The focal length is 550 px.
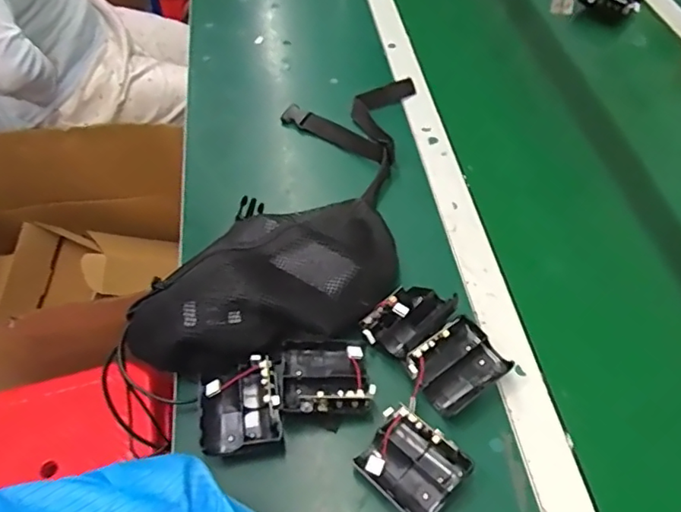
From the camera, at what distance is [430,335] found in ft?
1.636

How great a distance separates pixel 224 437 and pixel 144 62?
968 millimetres

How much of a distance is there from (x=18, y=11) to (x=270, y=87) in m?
0.505

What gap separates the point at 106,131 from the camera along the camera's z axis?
1.108 m

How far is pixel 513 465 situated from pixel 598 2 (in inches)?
30.21

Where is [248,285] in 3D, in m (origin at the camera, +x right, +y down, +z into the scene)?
(-0.086, 0.028, 0.517)

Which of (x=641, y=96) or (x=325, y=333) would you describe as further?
(x=641, y=96)

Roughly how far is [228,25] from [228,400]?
2.068 ft

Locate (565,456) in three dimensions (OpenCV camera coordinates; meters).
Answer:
(0.195, 0.174, 0.474)

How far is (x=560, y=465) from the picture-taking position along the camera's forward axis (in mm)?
468

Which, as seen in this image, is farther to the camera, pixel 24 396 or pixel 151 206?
pixel 151 206

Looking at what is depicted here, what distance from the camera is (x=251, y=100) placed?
2.747ft

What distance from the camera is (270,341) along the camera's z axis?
0.526 meters

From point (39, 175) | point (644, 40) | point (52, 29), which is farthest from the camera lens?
point (39, 175)

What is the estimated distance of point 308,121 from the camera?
0.743m

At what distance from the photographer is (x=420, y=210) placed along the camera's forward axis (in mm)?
645

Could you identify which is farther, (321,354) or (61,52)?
(61,52)

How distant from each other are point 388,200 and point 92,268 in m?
0.635

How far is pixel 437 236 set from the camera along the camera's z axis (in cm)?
62.4

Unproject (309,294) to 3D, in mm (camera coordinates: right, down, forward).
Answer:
(-28, 36, 512)

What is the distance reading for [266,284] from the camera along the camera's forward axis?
0.522 metres

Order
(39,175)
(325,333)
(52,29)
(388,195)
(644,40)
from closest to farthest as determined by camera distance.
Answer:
(325,333) < (388,195) < (644,40) < (52,29) < (39,175)

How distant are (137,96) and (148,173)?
0.165 metres
